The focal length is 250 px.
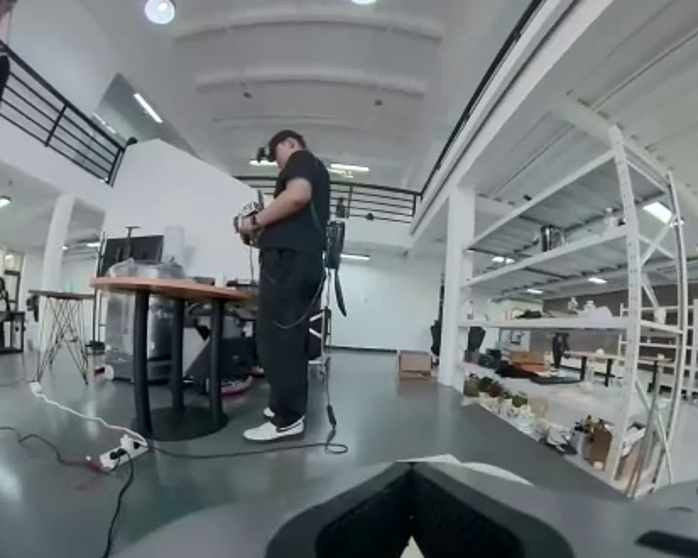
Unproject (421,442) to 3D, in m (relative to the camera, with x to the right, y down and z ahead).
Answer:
(0.365, 0.871, 1.142)

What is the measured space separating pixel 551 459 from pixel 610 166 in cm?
155.6

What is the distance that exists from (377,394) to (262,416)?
106.4cm

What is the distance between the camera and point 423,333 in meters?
5.724

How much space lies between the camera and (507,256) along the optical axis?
257.4cm

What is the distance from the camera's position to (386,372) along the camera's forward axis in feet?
10.672

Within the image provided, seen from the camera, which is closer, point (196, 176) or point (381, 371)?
point (381, 371)

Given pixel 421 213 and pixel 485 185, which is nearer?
pixel 485 185

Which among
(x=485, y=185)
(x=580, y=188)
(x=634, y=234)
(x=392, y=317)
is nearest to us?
(x=634, y=234)

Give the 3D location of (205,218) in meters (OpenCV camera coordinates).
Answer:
(-2.165, -0.949, 3.818)

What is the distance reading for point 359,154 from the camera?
24.166 ft

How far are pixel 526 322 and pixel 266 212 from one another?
163.3cm

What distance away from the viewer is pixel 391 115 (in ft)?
18.755

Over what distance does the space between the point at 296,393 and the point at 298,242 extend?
73.3 cm

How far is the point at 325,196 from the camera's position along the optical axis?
54.49 inches

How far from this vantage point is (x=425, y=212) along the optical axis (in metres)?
4.240

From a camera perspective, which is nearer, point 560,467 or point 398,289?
point 560,467

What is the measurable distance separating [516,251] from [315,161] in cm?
223.2

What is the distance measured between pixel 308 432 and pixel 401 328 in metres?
4.741

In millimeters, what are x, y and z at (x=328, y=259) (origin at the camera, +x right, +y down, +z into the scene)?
(-106, -102, 1369)

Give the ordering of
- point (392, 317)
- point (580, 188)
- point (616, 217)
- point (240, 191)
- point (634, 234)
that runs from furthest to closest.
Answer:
1. point (392, 317)
2. point (240, 191)
3. point (580, 188)
4. point (616, 217)
5. point (634, 234)

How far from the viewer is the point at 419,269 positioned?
6009mm

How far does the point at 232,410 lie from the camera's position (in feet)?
5.104
